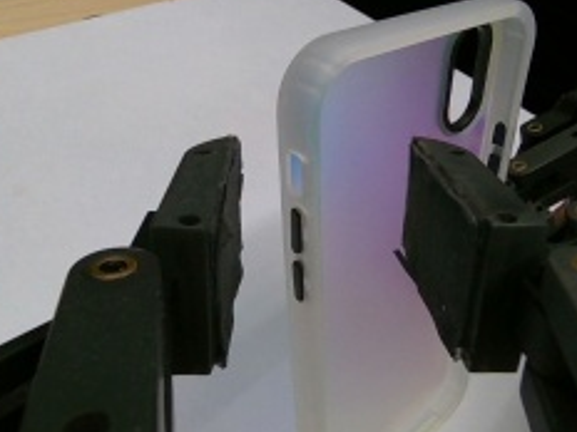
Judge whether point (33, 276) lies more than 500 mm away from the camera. no
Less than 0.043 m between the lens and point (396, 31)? no
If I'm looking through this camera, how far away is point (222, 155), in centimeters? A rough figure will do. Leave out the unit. 10
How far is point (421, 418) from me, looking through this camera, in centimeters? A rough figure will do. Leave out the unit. 19
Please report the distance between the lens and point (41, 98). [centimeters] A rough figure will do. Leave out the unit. 35
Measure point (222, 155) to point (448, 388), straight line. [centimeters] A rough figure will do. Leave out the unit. 14
